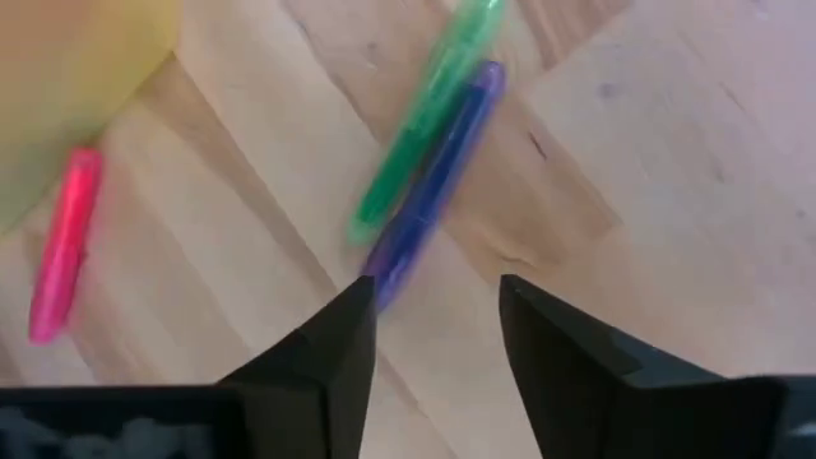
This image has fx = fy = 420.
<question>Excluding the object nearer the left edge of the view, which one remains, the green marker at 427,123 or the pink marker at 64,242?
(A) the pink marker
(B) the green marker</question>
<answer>B</answer>
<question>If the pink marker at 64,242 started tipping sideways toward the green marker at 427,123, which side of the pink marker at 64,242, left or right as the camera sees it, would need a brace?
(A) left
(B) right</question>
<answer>B</answer>
